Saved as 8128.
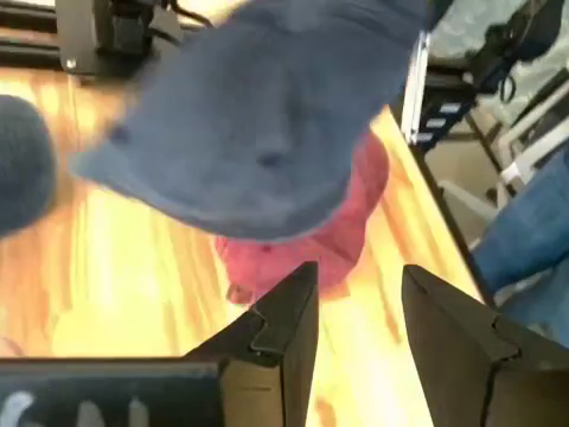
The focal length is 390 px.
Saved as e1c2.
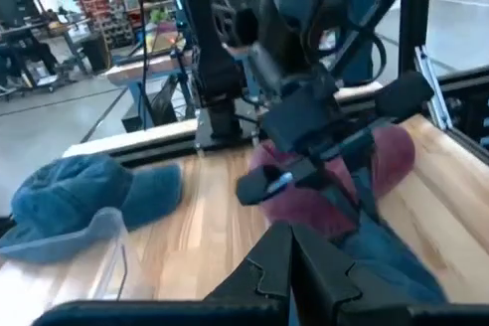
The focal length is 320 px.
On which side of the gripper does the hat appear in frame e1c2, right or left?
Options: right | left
left
